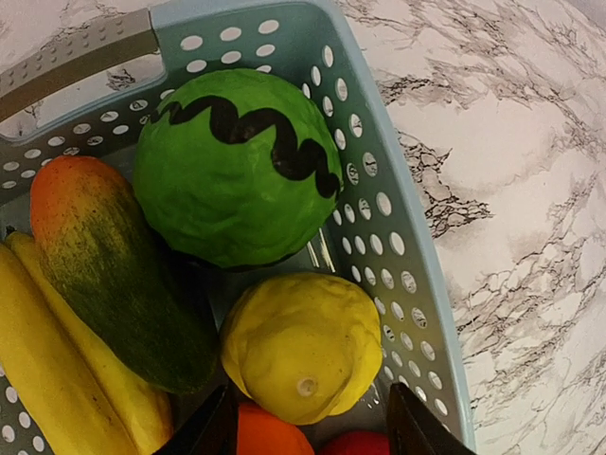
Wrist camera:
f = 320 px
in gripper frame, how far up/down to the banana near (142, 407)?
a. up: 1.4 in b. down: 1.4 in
b.
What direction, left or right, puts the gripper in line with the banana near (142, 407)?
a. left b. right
a.
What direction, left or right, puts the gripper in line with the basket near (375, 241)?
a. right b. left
a.
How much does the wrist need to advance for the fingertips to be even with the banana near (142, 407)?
0.5 in.
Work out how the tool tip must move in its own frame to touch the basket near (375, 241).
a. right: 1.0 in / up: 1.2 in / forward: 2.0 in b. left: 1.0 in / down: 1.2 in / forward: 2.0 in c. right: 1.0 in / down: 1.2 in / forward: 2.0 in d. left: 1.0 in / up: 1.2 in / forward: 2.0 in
a.
